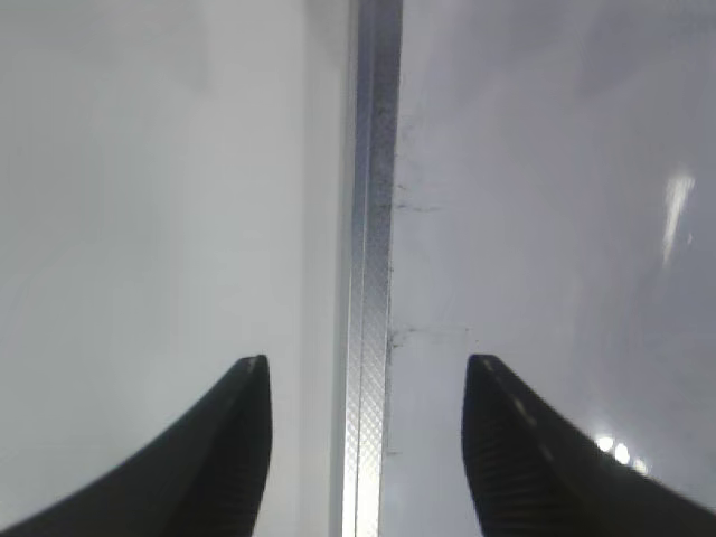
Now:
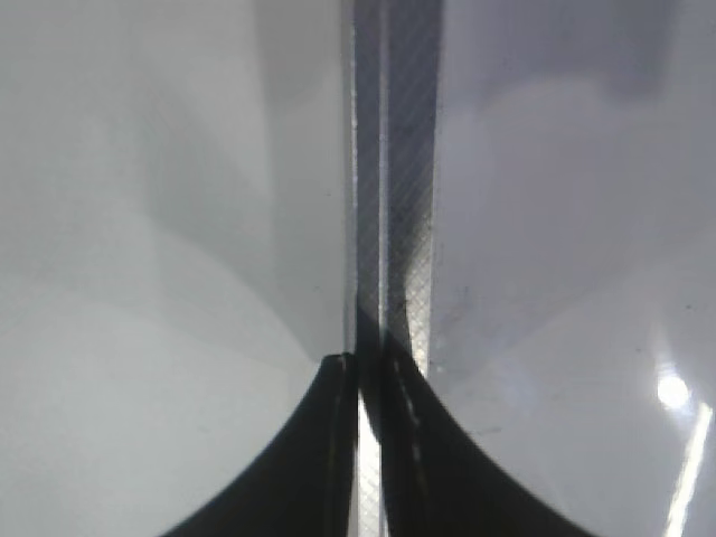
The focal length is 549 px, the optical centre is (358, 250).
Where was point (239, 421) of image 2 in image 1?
[278, 192]
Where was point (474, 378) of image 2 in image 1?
[418, 173]
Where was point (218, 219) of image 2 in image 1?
[278, 55]
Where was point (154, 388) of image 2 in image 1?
[229, 163]
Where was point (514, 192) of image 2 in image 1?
[438, 53]
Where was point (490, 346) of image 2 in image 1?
[427, 151]
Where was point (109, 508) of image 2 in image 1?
[188, 251]
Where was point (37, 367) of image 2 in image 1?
[162, 140]
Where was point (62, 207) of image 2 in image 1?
[194, 38]
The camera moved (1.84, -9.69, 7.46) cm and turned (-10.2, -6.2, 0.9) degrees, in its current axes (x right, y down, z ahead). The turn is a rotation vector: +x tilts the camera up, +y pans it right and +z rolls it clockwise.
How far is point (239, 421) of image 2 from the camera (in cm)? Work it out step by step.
In image 1: (278, 192)
Lens distortion: small
Without the rotation = (278, 192) rotated by (10.2, 6.2, -0.9) degrees = (335, 92)
Parallax in y = 92 - 421 = -329 px
Pixels from centre = 92 - 250 = -158 px
Depth = (focal length × move down - pixels from centre × move ahead) / parallax = (549 × (-9.69) - (-158) × 7.46) / (-329) = (-5319.81 - (-1178.68)) / (-329) = -4141.13 / (-329) = 12.6 cm
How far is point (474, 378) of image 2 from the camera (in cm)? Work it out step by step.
In image 1: (418, 173)
Lens distortion: small
Without the rotation = (418, 173) rotated by (10.2, 6.2, -0.9) degrees = (481, 66)
Parallax in y = 66 - 378 = -312 px
Pixels from centre = 66 - 250 = -184 px
Depth = (focal length × move down - pixels from centre × move ahead) / parallax = (549 × (-9.69) - (-184) × 7.46) / (-312) = (-5319.81 - (-1372.64)) / (-312) = -3947.17 / (-312) = 12.7 cm
